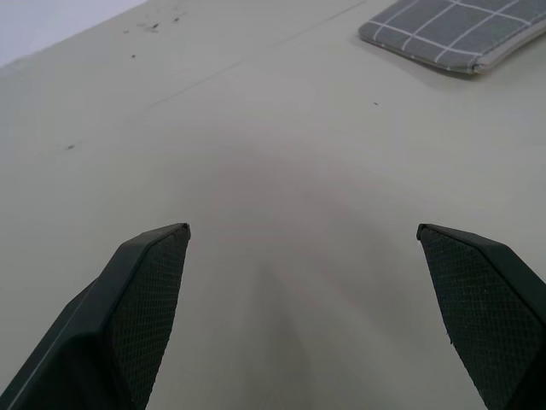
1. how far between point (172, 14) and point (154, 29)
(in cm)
About 4.3 cm, straight-line.
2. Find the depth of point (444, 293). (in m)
It's about 0.089 m away.
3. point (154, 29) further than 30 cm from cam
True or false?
True
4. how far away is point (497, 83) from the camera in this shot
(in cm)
Roughly 20.8 cm from the viewpoint.
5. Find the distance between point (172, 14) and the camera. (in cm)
49.4 cm.
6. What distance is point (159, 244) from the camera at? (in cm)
Approximately 7.9 cm.
